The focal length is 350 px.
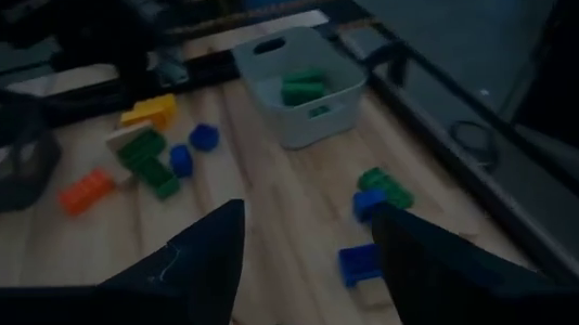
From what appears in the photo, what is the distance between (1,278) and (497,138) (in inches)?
72.86

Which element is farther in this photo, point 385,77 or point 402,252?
point 385,77

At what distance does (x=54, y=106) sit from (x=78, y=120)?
1.61 inches

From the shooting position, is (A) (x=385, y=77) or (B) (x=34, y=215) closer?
(B) (x=34, y=215)

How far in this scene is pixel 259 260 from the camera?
1.290 ft

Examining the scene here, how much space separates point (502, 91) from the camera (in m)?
1.934

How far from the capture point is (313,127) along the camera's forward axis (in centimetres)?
48.6

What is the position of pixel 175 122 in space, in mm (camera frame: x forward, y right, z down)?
(562, -185, -64)

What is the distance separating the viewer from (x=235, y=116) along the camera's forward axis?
564 millimetres

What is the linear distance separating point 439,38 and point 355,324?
2.448m

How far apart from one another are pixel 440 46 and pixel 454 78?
37.5 cm

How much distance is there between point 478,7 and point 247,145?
2.822 m

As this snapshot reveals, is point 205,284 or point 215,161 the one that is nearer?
point 205,284

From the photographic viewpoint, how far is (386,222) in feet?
0.317

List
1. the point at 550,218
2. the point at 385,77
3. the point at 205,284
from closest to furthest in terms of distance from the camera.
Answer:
1. the point at 205,284
2. the point at 385,77
3. the point at 550,218

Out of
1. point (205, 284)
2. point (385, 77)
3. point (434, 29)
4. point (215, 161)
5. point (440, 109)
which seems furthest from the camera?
point (434, 29)

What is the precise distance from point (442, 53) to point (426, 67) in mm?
249

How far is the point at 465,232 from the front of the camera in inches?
15.36

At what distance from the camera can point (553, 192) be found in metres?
1.447

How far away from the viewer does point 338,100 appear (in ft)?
1.536

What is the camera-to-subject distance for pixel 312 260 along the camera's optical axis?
0.390 meters

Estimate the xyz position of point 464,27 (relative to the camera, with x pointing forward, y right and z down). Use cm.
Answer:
(244.6, 121.5, -93.8)

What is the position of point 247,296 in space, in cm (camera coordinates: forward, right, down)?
(35.4, -4.2, 13.4)
